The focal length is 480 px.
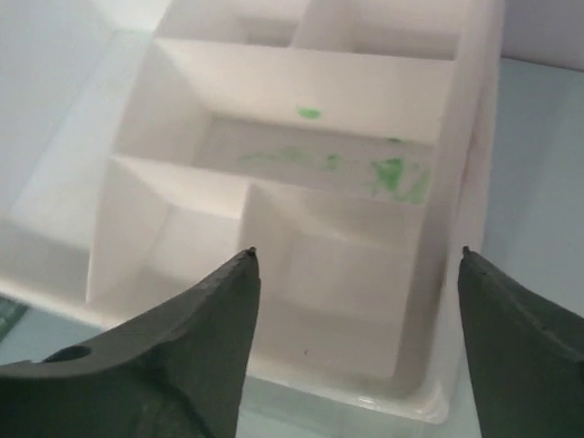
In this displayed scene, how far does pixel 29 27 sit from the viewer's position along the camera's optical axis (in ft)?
0.800

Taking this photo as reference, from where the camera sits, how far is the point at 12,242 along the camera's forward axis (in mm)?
242

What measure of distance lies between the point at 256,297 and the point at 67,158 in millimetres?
156

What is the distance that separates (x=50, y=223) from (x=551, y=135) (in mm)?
385

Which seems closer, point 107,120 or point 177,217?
point 177,217

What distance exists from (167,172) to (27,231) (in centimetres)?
9.1

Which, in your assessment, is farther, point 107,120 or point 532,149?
point 532,149

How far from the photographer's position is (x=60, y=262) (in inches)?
9.04

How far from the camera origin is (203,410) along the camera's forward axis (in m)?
0.101

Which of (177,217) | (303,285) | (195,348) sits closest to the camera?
(195,348)

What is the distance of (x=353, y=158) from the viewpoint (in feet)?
0.669

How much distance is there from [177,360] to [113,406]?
0.069ft

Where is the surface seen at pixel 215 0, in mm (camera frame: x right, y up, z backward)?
(-38, 110, -246)

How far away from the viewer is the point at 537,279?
35.9cm

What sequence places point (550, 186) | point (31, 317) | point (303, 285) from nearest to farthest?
point (303, 285) → point (550, 186) → point (31, 317)

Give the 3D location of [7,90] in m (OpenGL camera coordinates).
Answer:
(-0.130, 0.060, -0.241)

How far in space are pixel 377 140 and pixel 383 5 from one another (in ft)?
0.215

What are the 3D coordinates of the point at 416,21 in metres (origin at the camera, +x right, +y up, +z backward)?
(0.057, 0.091, -0.213)

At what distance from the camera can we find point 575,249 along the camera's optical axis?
358 mm

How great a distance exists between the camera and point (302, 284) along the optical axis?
18.8 centimetres

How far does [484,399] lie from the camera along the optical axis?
4.53 inches

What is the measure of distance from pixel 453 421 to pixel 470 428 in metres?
0.013

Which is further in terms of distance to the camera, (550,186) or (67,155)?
(550,186)
